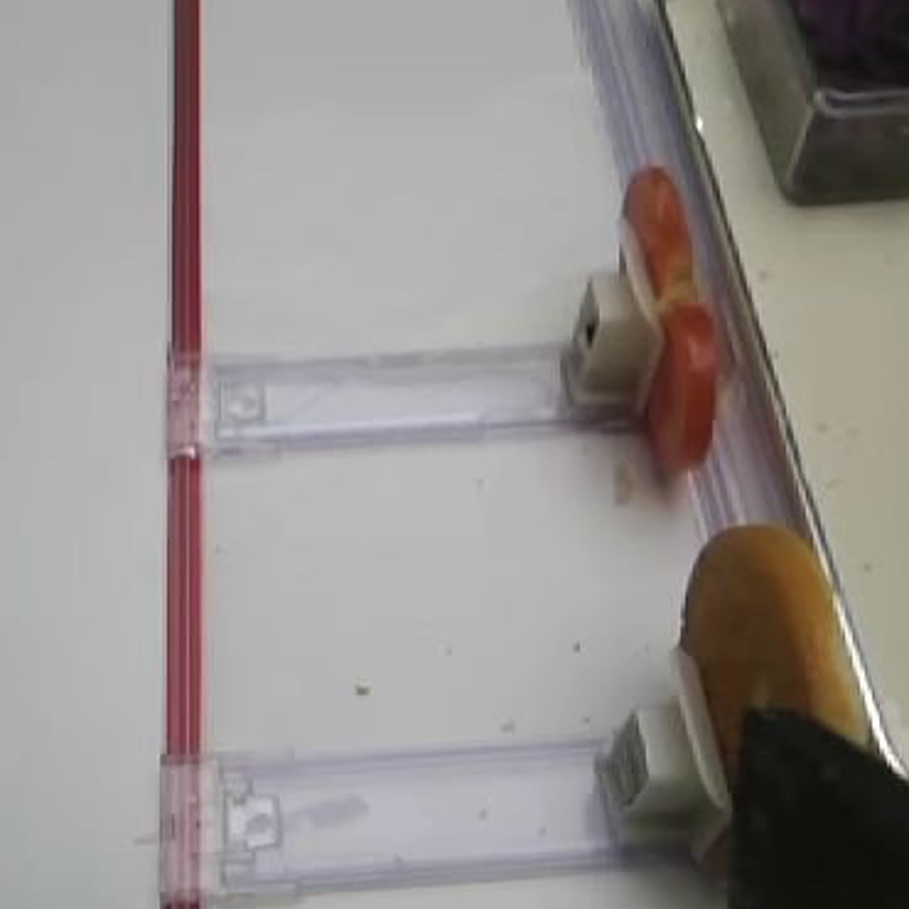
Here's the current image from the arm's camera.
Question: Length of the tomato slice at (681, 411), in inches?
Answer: 1.9 inches.

